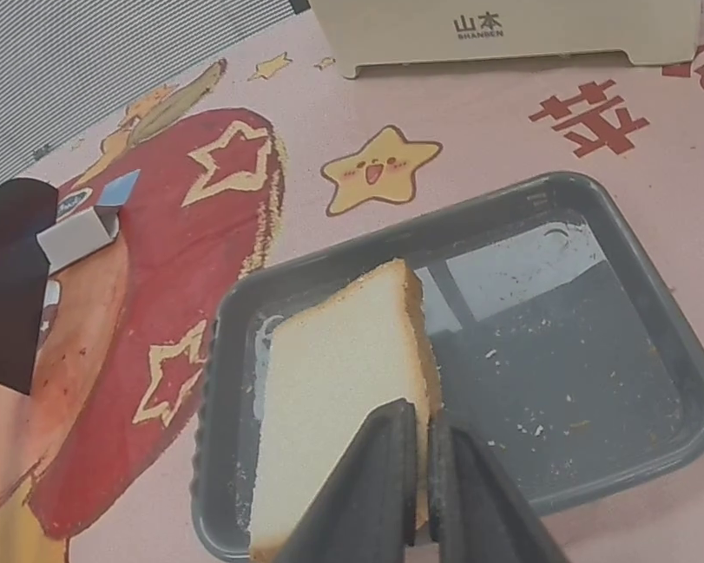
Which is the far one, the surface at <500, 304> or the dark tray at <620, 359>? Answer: the surface at <500, 304>
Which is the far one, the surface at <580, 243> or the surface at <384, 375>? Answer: the surface at <580, 243>
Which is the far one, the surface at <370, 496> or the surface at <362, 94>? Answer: the surface at <362, 94>
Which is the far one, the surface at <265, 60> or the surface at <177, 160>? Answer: the surface at <265, 60>
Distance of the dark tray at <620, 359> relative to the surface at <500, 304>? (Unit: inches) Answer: approximately 1.7 inches
